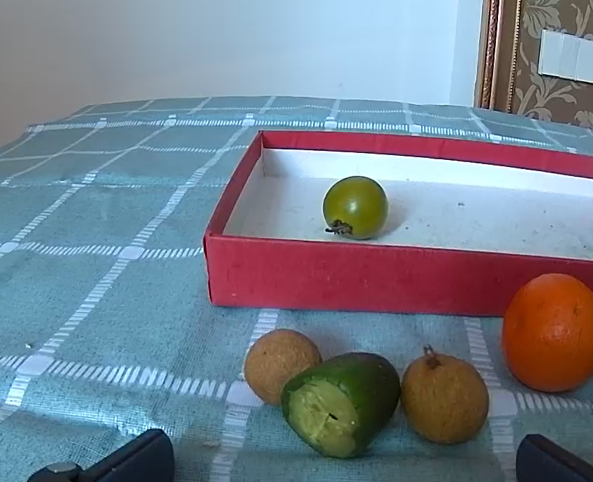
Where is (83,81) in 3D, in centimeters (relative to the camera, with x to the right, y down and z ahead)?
(-37.9, -29.1, 84.4)

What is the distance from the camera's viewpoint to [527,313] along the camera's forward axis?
0.166 metres

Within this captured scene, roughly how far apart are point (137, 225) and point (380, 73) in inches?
28.15

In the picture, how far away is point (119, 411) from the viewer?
0.542ft

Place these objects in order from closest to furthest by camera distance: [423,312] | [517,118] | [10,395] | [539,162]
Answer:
[10,395], [423,312], [539,162], [517,118]

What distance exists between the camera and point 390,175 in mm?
375

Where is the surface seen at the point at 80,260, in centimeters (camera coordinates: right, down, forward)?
(-12.0, 0.8, 27.2)

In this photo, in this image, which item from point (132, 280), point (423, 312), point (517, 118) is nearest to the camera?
point (423, 312)

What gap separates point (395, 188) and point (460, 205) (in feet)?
0.155

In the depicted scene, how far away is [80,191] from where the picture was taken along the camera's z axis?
0.368m

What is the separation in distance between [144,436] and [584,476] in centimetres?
11.1

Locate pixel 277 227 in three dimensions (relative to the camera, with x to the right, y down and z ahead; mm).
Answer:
(-11, -8, 298)

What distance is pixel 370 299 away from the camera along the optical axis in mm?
217

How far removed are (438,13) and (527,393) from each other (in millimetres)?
878

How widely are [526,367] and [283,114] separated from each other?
19.25 inches

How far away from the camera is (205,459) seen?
147 mm

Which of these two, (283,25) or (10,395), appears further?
(283,25)

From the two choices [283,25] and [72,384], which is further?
[283,25]

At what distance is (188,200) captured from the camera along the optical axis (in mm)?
348

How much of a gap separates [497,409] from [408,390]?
0.129 ft

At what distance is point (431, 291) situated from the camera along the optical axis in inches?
8.37

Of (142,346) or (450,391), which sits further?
(142,346)

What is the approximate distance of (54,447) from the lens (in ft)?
0.487
